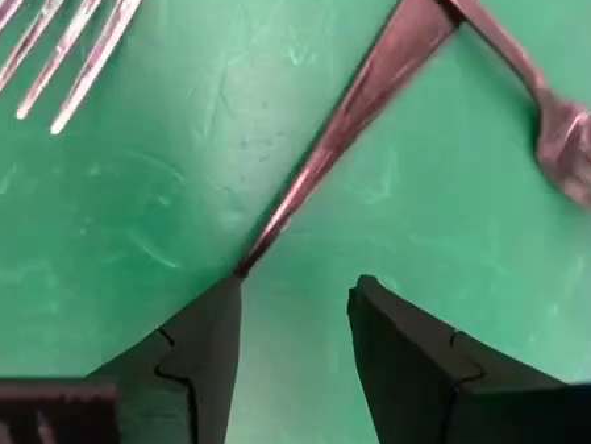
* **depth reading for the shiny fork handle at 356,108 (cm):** 12.2
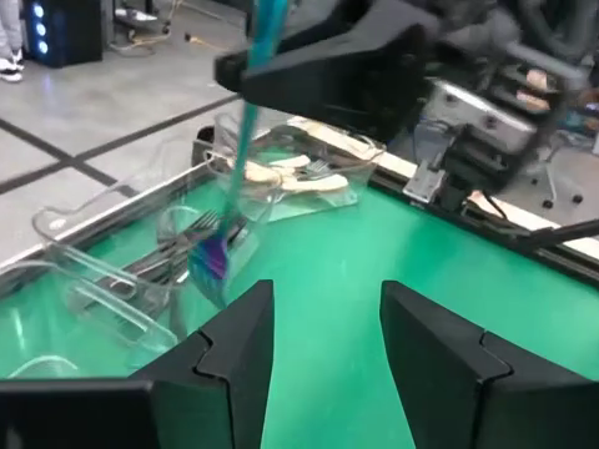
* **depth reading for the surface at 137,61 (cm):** 327.2
